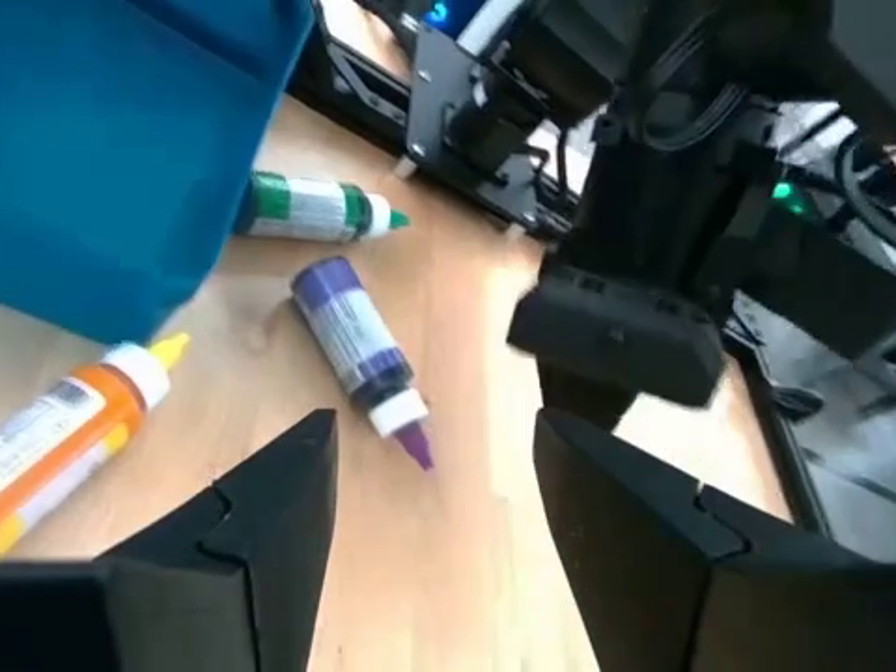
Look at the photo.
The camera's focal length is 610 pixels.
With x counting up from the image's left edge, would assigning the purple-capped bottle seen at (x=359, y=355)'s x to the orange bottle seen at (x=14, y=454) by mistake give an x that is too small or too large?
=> too large
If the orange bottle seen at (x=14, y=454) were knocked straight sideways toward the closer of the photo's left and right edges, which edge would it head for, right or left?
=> left
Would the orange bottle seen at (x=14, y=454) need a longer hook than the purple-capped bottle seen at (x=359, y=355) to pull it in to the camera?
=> no
